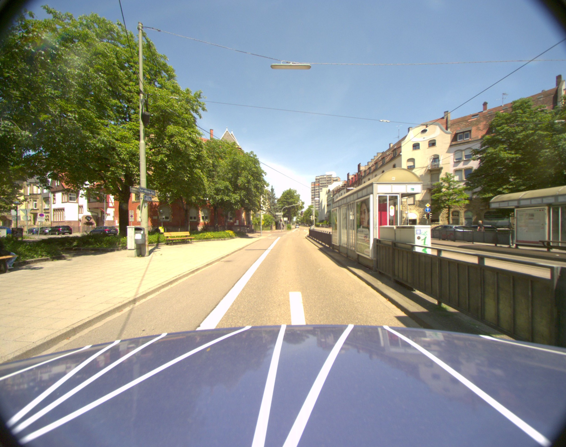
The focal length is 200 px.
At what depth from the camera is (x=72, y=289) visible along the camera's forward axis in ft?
15.9

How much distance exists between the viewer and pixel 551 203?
26.7ft

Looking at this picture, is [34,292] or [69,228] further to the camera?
[69,228]

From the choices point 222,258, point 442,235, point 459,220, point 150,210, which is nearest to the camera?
point 222,258

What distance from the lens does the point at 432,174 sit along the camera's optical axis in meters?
36.4

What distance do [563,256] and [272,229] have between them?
3946cm

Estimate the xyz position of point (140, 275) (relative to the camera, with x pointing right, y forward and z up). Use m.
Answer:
(-4.53, 6.28, -1.56)

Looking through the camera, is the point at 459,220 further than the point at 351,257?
Yes

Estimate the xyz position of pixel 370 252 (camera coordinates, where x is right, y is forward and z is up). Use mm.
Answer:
(2428, 5624, -746)

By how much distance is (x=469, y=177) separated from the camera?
74.9 ft

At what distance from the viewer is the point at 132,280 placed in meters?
5.70

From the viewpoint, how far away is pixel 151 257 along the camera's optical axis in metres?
9.25

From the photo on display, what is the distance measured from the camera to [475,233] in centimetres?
1286

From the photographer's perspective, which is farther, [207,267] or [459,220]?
[459,220]

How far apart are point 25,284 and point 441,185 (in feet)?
143

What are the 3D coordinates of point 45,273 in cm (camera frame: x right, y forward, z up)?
(-726, 606, -146)

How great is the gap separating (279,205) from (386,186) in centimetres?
5309

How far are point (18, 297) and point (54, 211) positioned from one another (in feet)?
193

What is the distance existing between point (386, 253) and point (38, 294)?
804 centimetres

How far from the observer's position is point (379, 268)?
5.39m

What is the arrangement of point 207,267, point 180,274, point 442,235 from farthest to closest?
point 442,235 > point 207,267 > point 180,274

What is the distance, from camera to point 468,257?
943cm

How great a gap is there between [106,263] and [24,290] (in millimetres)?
3189
